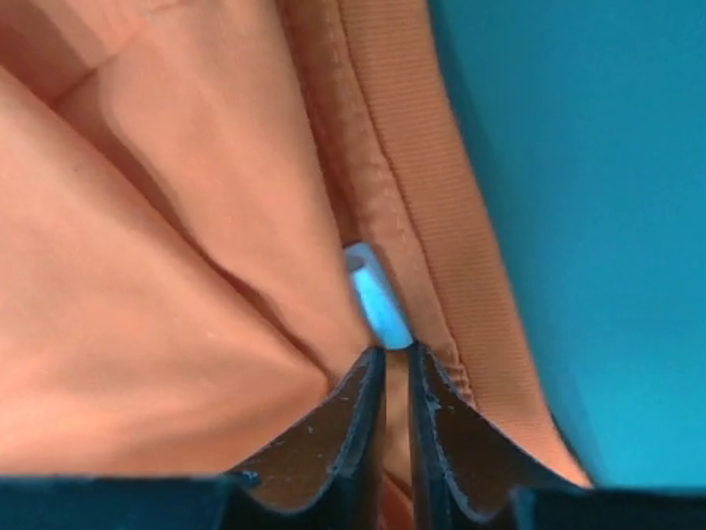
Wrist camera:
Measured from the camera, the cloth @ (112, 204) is 13.9 cm away.
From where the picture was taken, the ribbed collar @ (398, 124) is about 12.3 cm away.
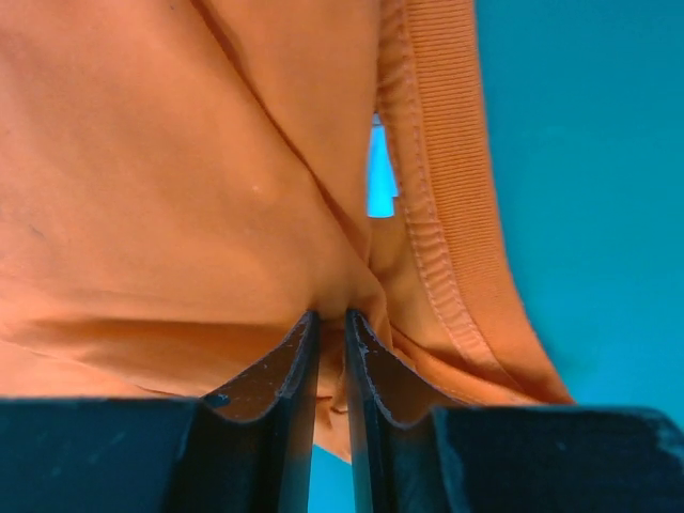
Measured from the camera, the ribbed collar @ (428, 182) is 12.3 cm away.
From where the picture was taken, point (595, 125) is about 11.0 cm away.
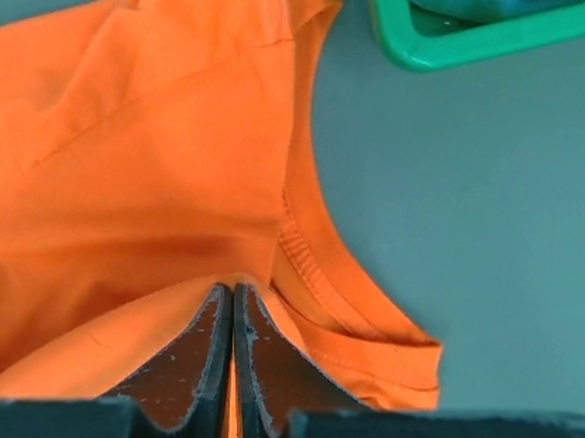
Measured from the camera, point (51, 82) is 24.6 cm away.
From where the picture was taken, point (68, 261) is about 25.8 cm away.
